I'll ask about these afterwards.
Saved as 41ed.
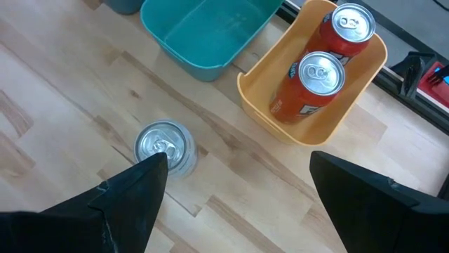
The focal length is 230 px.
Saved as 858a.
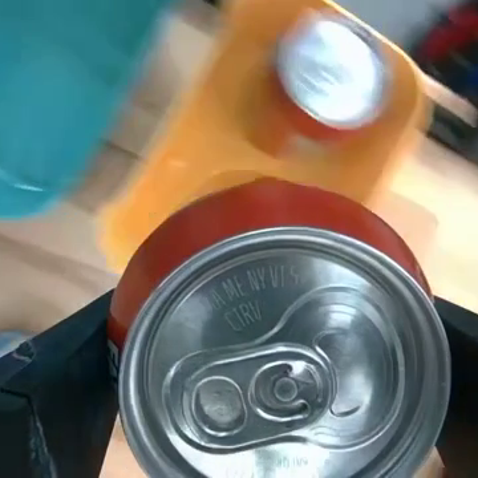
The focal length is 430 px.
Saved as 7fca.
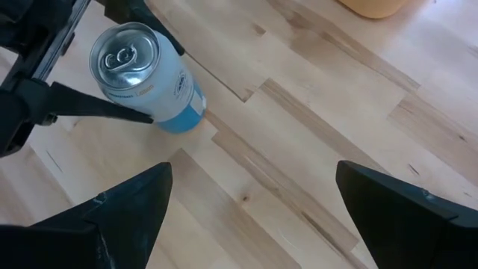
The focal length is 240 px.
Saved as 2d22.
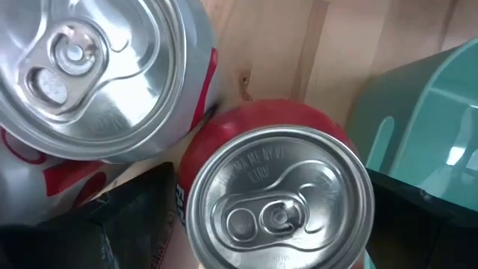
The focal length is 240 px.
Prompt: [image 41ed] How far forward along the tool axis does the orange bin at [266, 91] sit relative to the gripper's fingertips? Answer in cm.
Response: 28.1 cm

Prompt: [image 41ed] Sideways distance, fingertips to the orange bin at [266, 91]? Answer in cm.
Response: Right by 6.2 cm

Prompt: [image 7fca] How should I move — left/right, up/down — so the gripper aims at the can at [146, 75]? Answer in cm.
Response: Left by 7.8 cm and up by 3.3 cm

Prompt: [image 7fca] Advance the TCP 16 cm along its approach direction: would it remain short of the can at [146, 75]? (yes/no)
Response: No

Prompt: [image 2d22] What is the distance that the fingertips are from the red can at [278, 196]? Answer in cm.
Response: 4.0 cm

